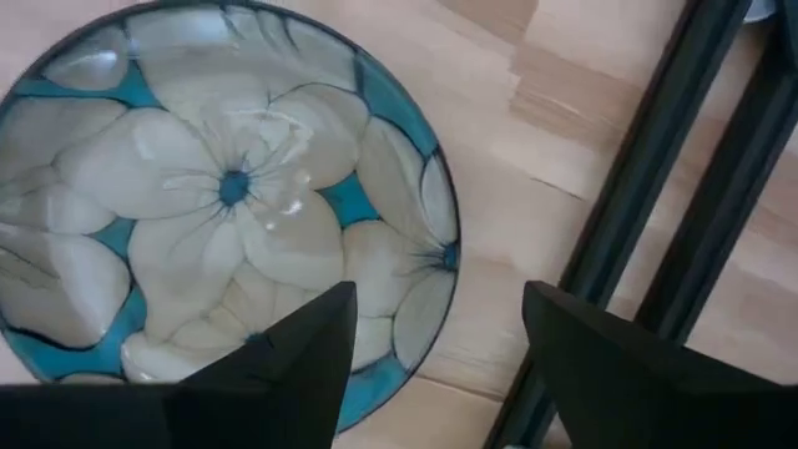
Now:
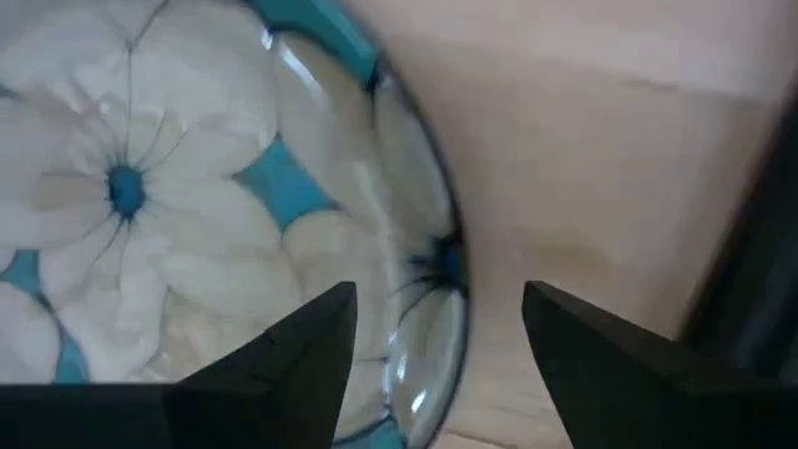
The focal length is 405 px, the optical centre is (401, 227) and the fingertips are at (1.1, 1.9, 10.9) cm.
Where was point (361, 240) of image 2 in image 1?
[394, 239]
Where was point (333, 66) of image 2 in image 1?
[407, 143]
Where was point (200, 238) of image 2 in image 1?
[280, 225]
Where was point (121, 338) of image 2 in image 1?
[187, 294]
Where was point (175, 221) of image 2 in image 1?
[265, 213]
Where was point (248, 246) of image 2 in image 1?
[315, 237]
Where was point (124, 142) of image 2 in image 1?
[242, 157]
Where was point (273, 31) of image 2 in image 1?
[373, 116]
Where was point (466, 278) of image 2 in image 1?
[455, 268]
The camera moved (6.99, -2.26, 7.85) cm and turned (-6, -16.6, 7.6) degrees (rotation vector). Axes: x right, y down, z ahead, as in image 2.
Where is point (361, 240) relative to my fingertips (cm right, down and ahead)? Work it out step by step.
Match in image 1: (394, 239)
Lens distortion: small
With the camera's turn undone = (394, 239) rotated by (6, 16.6, -7.6) degrees = (513, 189)
Disparity in x = 513 - 361 = 152 px
Pixels from centre = 513 - 401 = 112 px
Depth = (focal length × move right - pixels from centre × move ahead) / disparity = (405 × 6.99 - 112 × 7.85) / 152 = (2830.95 - 879.2) / 152 = 1951.75 / 152 = 12.8 cm
Right of the camera = (x - centre x) × depth / focal length = (361 - 401) × 12.8 / 405 = -1.3 cm
Down from the camera = (y - centre y) × depth / focal length = (240 - 227) × 12.8 / 405 = 0.4 cm
From the fingertips = (right, down, depth) - fingertips = (-1.3, 0.4, 12.8) - (1.1, 1.9, 10.9) = (-2.4, -1.5, 1.9) cm
Between the fingers? no
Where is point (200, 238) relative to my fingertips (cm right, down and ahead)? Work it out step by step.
Match in image 1: (280, 225)
Lens distortion: small
With the camera's turn undone = (280, 225) rotated by (6, 16.6, -7.6) degrees = (398, 191)
Disparity in x = 398 - 200 = 198 px
Pixels from centre = 398 - 401 = -3 px
Depth = (focal length × move right - pixels from centre × move ahead) / disparity = (405 × 6.99 - (-3) × 7.85) / 198 = (2830.95 - (-23.55)) / 198 = 2854.5 / 198 = 14.4 cm
Right of the camera = (x - centre x) × depth / focal length = (200 - 401) × 14.4 / 405 = -7.1 cm
Down from the camera = (y - centre y) × depth / focal length = (238 - 227) × 14.4 / 405 = 0.4 cm
From the fingertips = (right, down, depth) - fingertips = (-7.1, 0.4, 14.4) - (1.1, 1.9, 10.9) = (-8.2, -1.5, 3.5) cm
Between the fingers? no
